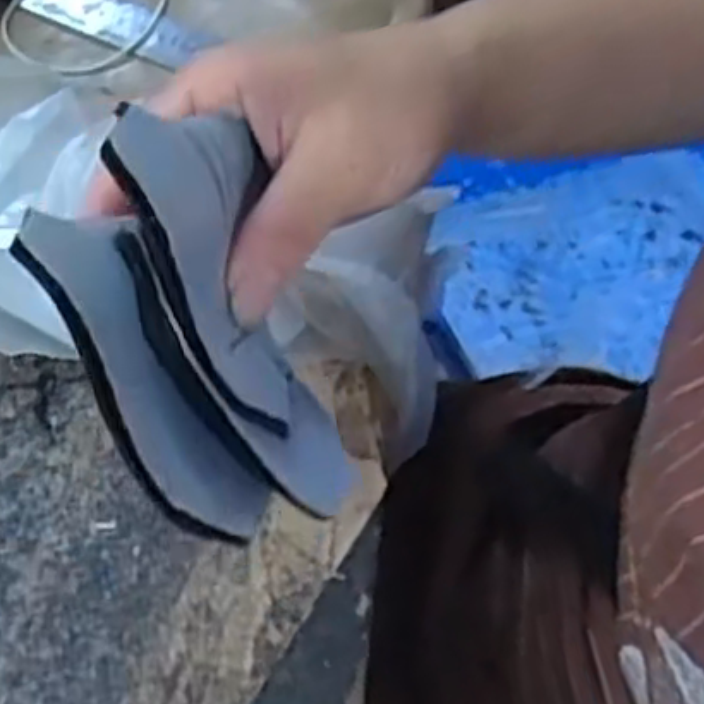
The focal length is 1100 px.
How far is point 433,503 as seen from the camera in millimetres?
435

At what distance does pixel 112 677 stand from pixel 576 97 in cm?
23.2

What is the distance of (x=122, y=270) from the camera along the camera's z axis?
0.802 ft

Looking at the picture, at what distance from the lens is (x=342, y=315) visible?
0.380 m

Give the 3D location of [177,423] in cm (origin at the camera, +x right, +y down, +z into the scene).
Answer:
(-3.8, 1.5, 24.0)

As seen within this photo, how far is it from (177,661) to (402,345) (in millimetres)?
137

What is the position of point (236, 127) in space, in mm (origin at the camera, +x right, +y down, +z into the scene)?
(-32, -62, 296)

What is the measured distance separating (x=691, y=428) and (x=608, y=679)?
0.104 m

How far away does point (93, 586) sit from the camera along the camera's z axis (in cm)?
32.2

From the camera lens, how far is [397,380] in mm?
397

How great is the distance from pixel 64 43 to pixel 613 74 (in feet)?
0.715

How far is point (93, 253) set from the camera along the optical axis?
244 millimetres

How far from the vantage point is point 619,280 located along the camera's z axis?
1254mm

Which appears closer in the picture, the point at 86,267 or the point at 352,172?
the point at 86,267

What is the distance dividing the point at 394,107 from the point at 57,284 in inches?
5.05

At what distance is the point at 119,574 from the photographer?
325mm

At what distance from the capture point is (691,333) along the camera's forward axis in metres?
0.325

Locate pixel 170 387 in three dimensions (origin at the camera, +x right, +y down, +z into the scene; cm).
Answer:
(-4.0, 0.7, 24.1)

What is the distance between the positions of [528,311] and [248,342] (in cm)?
96.1
